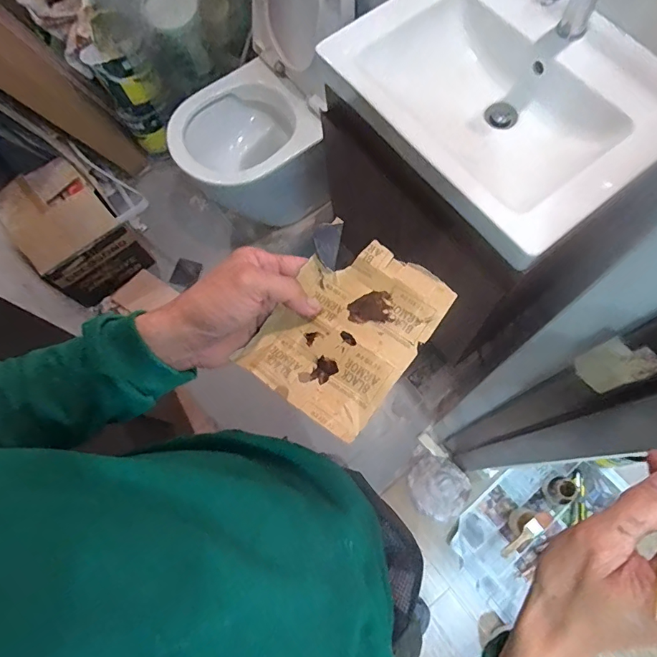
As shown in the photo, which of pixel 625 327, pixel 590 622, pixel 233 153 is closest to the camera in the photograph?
pixel 590 622

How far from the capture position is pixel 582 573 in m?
0.231

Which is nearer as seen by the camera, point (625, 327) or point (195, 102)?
point (625, 327)

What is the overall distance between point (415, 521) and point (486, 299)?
758 mm

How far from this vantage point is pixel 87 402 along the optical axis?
346 mm

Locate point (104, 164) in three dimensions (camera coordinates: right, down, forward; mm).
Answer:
(-796, -584, 1690)

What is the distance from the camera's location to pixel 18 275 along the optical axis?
4.140ft

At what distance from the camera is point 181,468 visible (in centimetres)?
36.1

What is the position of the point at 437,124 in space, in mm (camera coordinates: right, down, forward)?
(203, -375, 832)

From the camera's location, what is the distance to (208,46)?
152.7 cm

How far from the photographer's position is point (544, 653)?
0.803ft

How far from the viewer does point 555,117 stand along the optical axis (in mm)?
831

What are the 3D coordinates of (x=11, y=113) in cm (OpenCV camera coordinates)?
(-90.8, -61.6, 138.2)

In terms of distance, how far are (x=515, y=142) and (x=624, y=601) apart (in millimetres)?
818

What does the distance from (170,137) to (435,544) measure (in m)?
1.440

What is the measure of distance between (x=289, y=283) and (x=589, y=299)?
0.290 meters

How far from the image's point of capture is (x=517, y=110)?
86.5 cm

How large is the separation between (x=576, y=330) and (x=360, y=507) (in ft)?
0.958

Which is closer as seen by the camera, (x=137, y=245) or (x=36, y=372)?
(x=36, y=372)

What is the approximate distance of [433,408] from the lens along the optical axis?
1.417 metres

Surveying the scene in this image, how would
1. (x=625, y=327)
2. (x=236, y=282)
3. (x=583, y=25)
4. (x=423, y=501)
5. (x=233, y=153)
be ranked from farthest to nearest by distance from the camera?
(x=233, y=153), (x=423, y=501), (x=583, y=25), (x=625, y=327), (x=236, y=282)

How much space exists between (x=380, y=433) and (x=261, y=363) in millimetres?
1139

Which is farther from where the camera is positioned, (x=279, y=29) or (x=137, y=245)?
(x=137, y=245)
